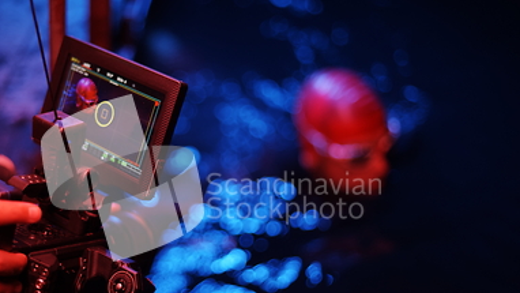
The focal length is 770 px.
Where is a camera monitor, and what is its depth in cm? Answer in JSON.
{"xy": [112, 119], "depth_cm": 63.3}
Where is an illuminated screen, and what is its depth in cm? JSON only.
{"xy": [109, 117], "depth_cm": 63.5}
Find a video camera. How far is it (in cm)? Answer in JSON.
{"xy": [85, 214], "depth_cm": 58.3}
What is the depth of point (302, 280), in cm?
94.4
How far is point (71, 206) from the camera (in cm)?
58.2
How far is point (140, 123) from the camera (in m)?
0.614
